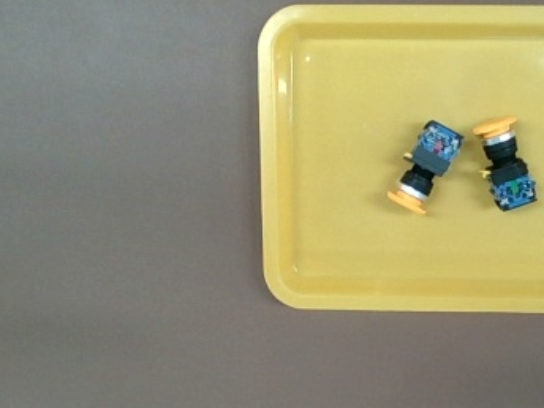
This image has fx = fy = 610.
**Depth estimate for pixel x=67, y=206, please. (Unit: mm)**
It's 620 mm away.

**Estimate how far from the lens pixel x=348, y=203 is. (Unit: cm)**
Maybe 57.3 cm.

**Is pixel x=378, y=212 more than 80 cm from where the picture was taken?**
No.

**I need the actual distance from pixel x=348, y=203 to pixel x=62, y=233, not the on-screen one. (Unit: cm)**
They're about 27.9 cm apart.

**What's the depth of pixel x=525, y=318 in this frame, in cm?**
The depth is 55.3 cm.

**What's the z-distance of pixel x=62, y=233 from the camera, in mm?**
About 625 mm from the camera.

